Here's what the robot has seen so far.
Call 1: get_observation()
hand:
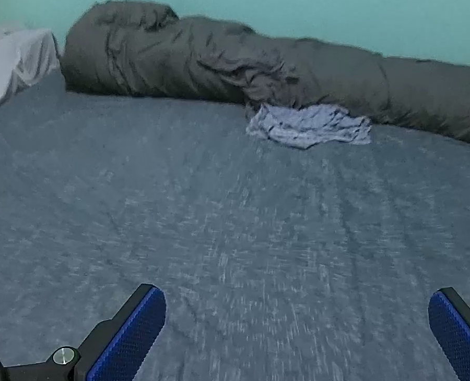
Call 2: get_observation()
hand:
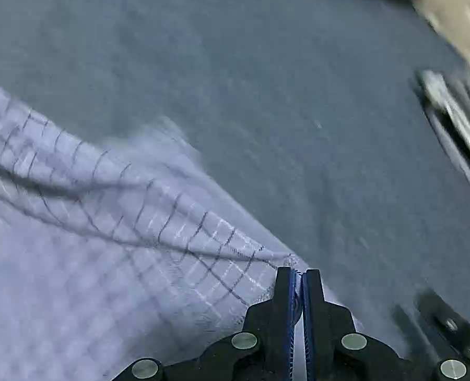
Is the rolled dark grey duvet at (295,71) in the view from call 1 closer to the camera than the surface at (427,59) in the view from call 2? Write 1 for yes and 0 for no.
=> 0
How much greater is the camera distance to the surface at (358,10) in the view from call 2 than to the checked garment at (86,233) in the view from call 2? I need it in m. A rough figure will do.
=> 0.45 m
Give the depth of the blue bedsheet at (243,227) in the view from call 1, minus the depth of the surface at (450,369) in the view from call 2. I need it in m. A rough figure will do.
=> 0.44 m
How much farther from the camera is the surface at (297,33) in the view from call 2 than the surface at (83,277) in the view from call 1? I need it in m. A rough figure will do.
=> 0.09 m
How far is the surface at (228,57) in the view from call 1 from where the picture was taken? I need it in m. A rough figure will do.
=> 0.77 m
